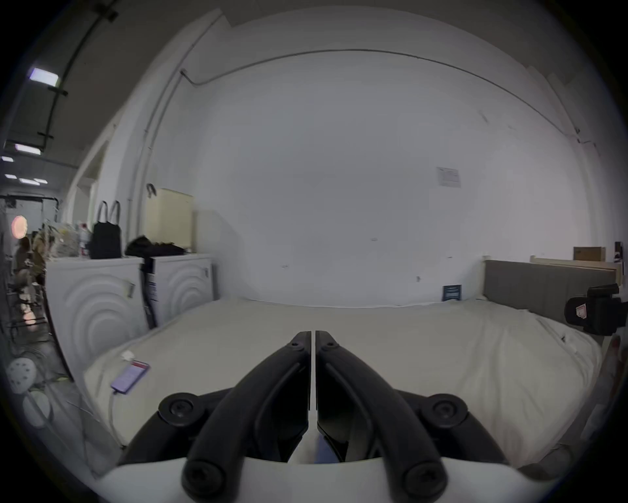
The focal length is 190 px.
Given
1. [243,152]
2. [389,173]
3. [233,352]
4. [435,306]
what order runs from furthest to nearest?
[243,152] → [389,173] → [435,306] → [233,352]

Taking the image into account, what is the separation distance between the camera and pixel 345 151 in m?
1.272

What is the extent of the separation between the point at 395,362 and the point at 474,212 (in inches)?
52.29

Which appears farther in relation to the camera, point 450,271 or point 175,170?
point 175,170

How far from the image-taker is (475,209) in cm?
106.6

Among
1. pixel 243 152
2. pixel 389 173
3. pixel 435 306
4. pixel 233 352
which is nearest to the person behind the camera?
pixel 233 352

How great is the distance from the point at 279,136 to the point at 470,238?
69.44 inches

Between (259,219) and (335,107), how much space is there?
1.185 metres

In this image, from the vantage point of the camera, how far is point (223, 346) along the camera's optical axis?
1.899 ft

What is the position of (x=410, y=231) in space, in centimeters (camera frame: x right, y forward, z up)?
(67.7, 118.3, 14.4)

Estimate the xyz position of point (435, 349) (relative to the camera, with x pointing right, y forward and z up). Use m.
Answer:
(0.433, 0.514, -0.348)

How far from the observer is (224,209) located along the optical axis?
1474 mm

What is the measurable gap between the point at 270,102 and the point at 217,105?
0.788 meters

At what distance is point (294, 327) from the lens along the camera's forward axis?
0.812m

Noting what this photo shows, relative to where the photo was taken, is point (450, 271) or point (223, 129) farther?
point (223, 129)

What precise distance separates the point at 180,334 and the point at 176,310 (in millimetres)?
370

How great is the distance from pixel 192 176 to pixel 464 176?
99.77 inches

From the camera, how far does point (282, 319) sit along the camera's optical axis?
92.8 centimetres

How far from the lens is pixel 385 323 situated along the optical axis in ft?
2.720

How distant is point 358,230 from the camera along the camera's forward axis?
1256mm

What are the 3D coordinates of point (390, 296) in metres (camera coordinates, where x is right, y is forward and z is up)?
(0.537, 1.210, -0.311)

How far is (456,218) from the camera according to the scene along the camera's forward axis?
1.107 m
